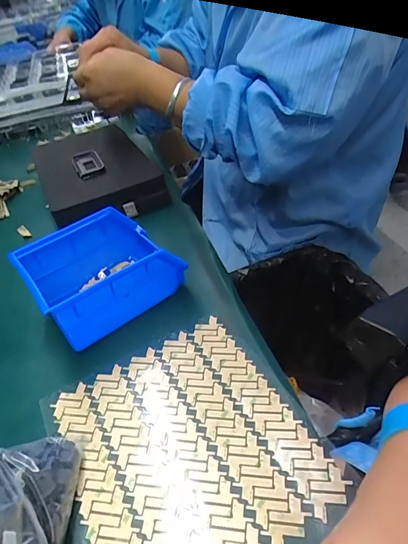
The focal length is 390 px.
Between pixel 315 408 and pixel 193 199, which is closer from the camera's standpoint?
pixel 315 408

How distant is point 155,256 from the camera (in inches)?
14.07

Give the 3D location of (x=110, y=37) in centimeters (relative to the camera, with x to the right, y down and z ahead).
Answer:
(-13.8, -34.6, 56.9)

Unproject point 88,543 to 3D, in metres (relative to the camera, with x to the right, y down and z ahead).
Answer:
(-0.076, 0.177, 0.253)

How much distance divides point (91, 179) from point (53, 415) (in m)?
0.34

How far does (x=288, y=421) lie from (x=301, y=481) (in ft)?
0.14

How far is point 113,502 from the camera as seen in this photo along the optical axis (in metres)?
0.27

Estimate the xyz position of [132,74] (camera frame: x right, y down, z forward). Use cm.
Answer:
(-9.9, -27.5, 53.9)

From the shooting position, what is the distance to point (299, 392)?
76.2 centimetres

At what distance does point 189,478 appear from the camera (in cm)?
27.5

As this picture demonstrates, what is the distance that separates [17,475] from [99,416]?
81 mm

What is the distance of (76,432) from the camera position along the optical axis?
12.23 inches

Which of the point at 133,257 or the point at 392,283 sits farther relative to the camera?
the point at 392,283

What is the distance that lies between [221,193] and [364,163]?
24.7cm

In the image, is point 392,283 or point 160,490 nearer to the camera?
point 160,490

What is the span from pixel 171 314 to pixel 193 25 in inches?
24.48

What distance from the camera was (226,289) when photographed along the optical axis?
40.5 centimetres

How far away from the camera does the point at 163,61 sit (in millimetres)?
675

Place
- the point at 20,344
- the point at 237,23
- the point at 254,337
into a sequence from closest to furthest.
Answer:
1. the point at 254,337
2. the point at 20,344
3. the point at 237,23

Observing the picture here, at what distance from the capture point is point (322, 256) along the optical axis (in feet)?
2.08

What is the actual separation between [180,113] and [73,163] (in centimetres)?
18.8

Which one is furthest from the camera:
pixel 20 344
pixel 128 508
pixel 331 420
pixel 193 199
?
pixel 193 199

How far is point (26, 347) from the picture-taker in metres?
0.38
